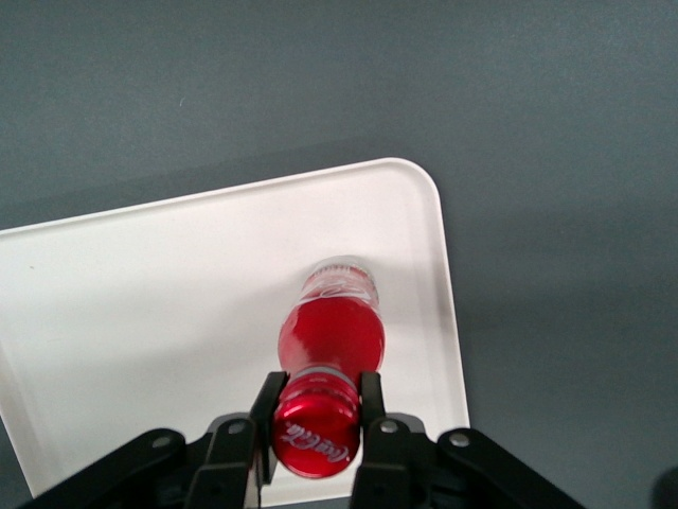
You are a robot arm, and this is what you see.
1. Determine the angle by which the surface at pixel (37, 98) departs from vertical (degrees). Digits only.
90
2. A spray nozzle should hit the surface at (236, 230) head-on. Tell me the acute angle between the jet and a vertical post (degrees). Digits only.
0
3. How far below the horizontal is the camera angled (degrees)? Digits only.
78
